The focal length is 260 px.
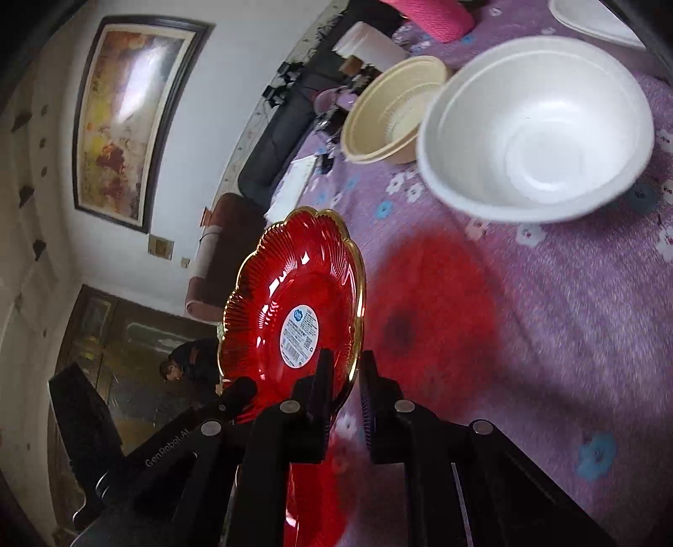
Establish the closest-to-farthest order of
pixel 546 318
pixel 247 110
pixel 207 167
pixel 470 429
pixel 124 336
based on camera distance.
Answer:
pixel 470 429 → pixel 546 318 → pixel 247 110 → pixel 207 167 → pixel 124 336

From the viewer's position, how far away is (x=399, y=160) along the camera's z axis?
0.206 meters

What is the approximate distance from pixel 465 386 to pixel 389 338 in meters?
0.077

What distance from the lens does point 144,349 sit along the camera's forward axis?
8.035 ft

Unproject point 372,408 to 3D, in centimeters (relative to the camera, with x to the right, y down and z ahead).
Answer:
(0.9, 3.8, 7.7)

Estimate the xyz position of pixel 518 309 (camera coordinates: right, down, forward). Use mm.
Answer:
(97, 11, 119)

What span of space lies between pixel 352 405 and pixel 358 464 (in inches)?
2.08

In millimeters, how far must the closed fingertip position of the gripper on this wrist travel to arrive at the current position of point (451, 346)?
70

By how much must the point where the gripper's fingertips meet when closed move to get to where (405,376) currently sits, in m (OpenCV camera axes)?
(0.043, 0.025, 0.044)

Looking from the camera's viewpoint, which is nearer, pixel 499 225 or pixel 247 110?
pixel 499 225

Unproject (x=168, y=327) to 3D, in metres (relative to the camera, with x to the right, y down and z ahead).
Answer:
(-2.289, 0.493, 2.816)

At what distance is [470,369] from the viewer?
0.441 feet

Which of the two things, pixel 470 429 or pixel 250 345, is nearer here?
pixel 470 429

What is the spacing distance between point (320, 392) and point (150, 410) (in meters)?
3.271

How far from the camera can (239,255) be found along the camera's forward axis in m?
1.528

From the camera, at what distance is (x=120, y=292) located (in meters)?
2.477

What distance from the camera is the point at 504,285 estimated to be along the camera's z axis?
0.428 feet

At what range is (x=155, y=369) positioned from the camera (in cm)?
242.9

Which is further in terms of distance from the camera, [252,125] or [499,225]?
[252,125]

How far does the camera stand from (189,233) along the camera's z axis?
205.9 cm

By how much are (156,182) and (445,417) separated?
2.317 m

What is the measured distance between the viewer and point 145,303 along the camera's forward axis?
2678mm

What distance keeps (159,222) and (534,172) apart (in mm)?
2575

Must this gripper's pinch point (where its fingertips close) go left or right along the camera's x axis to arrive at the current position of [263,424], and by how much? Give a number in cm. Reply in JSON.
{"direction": "left", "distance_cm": 2.5}

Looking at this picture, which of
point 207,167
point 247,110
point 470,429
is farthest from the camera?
point 207,167

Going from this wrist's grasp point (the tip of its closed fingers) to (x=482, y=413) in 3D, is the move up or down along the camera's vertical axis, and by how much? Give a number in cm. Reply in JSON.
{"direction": "down", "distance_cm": 3.3}

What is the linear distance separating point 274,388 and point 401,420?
5.29 inches
